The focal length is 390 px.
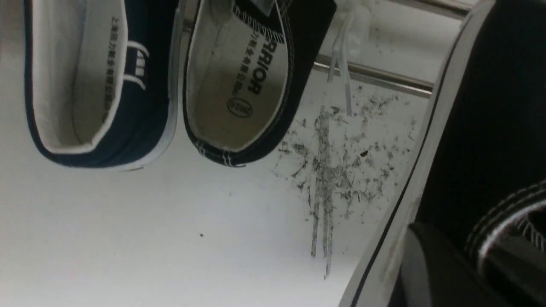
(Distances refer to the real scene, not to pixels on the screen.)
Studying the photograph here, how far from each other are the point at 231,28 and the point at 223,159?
8.9cm

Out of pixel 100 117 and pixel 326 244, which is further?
pixel 326 244

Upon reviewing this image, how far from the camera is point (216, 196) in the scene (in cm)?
34.8

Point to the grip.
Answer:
(442, 274)

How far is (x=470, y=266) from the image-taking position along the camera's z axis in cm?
8.9

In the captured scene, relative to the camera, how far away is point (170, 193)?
34.6 cm

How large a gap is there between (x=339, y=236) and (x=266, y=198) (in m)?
0.074

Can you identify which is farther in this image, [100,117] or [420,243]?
[100,117]

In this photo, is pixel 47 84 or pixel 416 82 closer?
pixel 47 84

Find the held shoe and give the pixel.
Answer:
(490,128)

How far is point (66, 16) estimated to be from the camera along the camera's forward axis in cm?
21.9

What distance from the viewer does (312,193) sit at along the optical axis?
0.351 metres

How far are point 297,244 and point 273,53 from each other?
0.589 ft

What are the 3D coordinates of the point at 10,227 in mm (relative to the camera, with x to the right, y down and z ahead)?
(-231, 62, 340)

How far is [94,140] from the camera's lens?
19.9 centimetres

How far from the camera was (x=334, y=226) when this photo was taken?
1.151 feet

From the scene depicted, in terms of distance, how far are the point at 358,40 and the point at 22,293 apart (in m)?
0.375

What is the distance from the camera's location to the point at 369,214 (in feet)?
1.155

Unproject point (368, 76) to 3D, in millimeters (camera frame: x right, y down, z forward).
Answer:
(87, -74, 354)
